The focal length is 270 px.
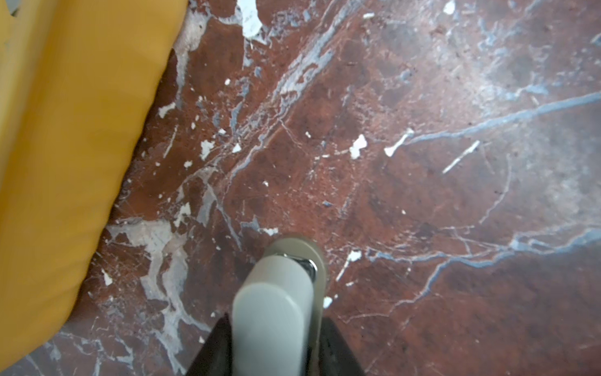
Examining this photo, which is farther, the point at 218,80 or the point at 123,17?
the point at 218,80

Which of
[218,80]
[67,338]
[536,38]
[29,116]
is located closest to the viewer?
[29,116]

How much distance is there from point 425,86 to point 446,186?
1.39 inches

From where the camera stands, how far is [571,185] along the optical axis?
0.325 ft

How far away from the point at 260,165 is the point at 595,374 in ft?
0.437

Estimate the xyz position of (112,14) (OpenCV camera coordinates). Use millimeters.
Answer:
(-62, -53, 82)

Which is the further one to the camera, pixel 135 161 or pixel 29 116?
pixel 135 161

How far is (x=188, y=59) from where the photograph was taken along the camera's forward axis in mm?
122

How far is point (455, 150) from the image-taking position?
105mm

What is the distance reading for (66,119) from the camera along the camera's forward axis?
81mm

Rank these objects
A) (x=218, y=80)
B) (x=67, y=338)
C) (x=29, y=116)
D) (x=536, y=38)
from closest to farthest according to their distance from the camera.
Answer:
(x=29, y=116)
(x=536, y=38)
(x=218, y=80)
(x=67, y=338)

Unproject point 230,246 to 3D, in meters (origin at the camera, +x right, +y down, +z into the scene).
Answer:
(-0.033, 0.025, 0.124)

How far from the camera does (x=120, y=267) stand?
13.7 cm

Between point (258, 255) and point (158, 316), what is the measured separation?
0.205 feet

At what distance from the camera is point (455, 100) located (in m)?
0.103

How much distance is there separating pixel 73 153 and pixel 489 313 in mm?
157

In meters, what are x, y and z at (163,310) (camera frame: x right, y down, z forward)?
(-0.069, 0.057, 0.133)

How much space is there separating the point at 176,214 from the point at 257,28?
88 mm

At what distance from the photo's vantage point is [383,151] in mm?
109

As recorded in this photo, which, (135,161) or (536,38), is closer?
(536,38)

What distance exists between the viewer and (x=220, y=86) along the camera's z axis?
120 mm

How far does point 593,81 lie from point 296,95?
0.098m

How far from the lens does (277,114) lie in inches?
4.56
